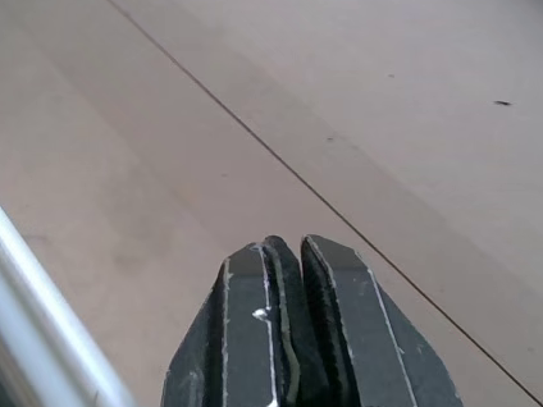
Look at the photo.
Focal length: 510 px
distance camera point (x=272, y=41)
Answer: 185 mm
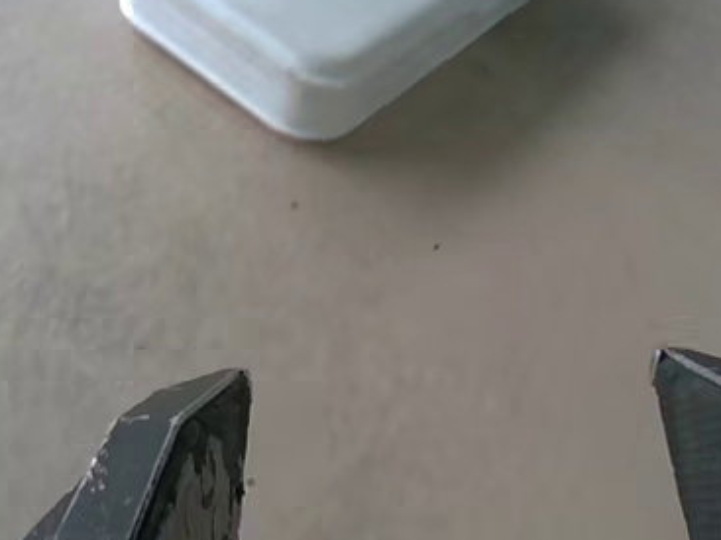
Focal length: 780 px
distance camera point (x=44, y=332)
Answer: 175 mm
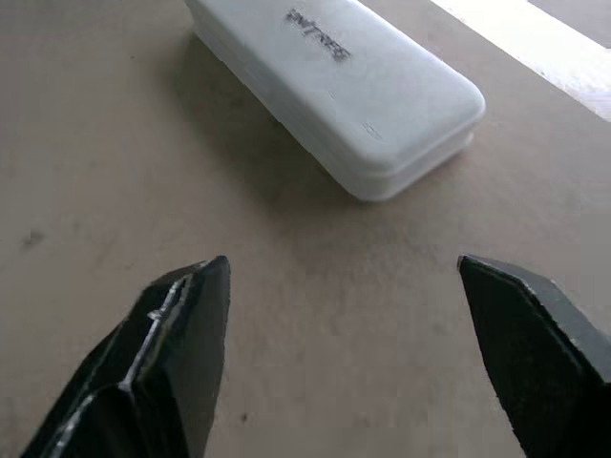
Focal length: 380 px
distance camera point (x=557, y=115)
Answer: 194 mm
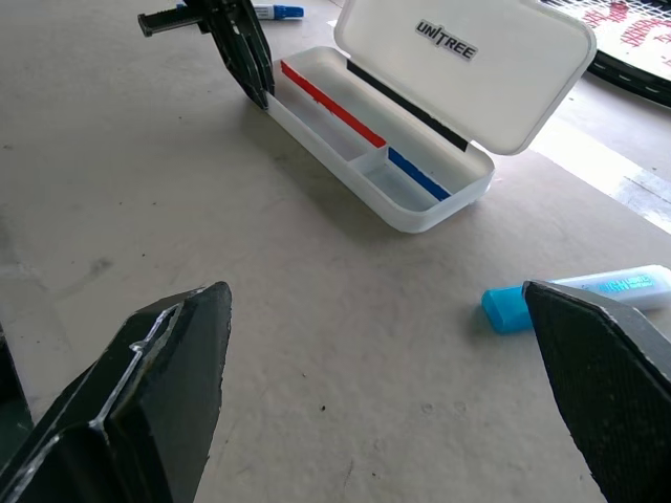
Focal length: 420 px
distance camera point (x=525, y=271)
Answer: 237 mm
